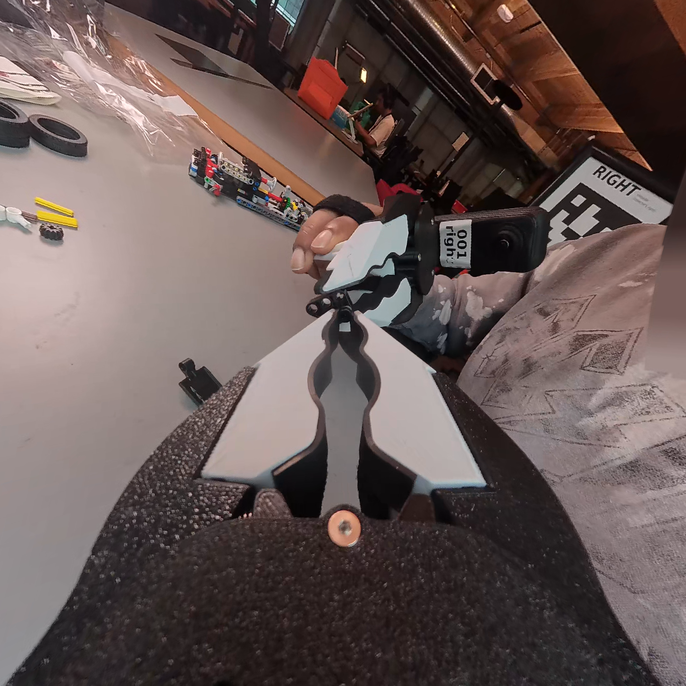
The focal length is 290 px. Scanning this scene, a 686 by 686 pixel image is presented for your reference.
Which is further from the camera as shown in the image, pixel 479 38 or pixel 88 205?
pixel 479 38

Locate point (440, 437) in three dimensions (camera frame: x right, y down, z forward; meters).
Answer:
(0.025, 0.024, 0.073)

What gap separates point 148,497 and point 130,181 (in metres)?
0.395

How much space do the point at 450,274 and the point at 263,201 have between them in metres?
0.807

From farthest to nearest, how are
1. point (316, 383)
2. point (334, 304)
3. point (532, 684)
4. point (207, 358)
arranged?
point (207, 358) → point (334, 304) → point (316, 383) → point (532, 684)

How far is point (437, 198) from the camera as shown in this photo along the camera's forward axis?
4.477 meters

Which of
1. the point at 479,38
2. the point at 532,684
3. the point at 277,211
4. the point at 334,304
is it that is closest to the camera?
the point at 532,684

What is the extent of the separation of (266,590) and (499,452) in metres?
0.057

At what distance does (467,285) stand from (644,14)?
4.376 meters

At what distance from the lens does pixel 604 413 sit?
198mm

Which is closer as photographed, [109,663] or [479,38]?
[109,663]

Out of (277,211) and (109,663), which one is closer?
(109,663)

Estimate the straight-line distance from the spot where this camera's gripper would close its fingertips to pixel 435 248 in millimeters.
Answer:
149

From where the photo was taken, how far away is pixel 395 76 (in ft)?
15.558

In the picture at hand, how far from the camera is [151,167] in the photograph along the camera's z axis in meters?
0.370

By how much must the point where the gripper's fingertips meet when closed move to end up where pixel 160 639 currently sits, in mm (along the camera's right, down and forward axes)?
(-25, 55, -113)

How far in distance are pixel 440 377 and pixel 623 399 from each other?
0.191 meters

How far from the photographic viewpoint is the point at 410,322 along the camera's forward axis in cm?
41.9

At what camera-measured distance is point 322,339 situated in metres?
0.111

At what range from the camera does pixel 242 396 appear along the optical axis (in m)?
0.085

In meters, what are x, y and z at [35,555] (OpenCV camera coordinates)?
(-0.132, 0.091, 0.123)

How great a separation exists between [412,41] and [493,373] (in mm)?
6370

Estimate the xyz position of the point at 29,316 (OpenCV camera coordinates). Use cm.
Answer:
(-19.6, -1.7, 18.0)

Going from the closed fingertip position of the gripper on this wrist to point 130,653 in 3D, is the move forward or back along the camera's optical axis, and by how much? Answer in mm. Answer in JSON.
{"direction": "back", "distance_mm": 114}

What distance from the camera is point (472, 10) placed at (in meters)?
4.500

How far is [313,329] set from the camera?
116mm

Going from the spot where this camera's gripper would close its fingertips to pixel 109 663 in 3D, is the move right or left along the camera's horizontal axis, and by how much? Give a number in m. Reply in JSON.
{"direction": "left", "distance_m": 0.031}
